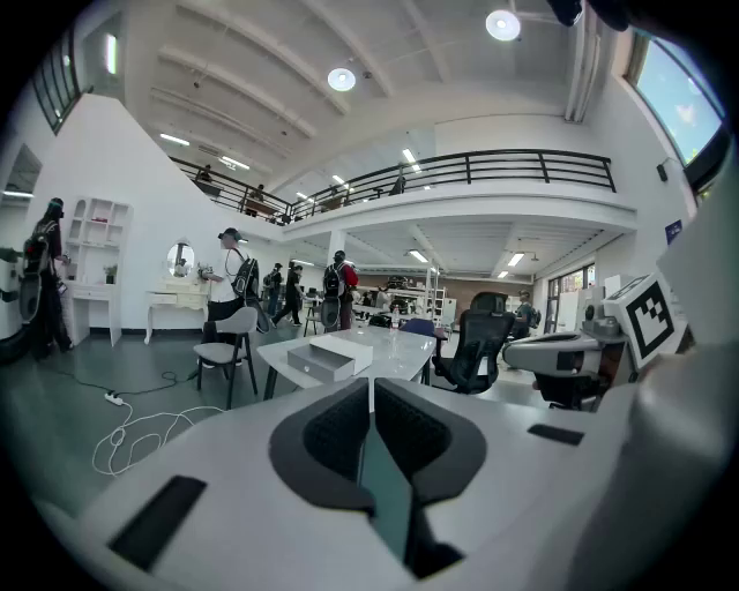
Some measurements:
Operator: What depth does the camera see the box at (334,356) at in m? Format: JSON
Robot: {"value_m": 0.66}
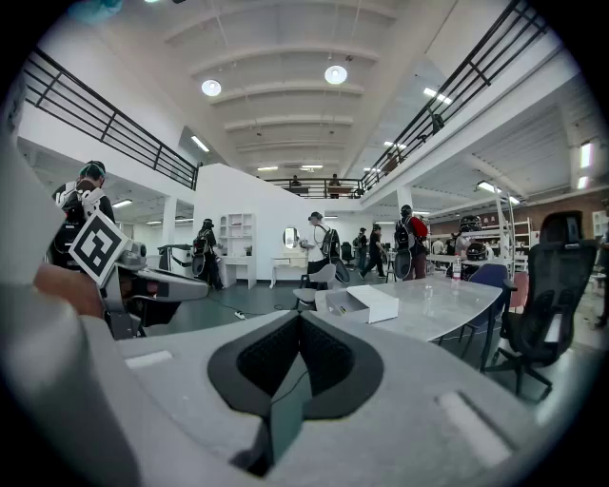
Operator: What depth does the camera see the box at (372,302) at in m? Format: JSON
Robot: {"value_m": 0.51}
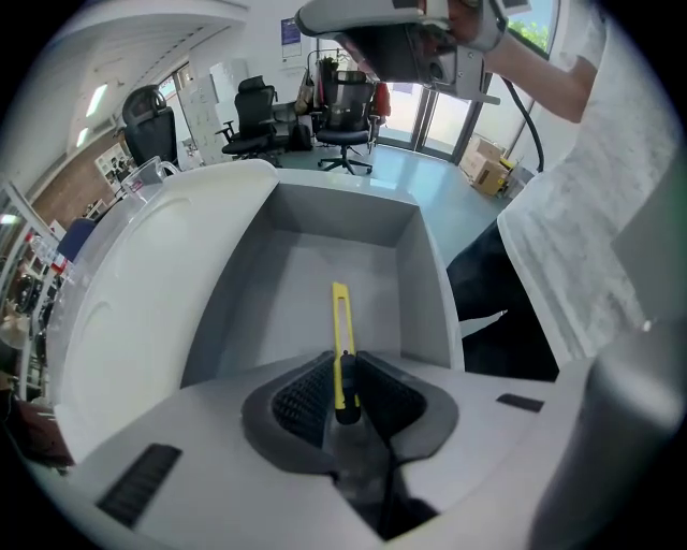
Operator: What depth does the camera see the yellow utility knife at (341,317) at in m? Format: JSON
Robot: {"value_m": 0.12}
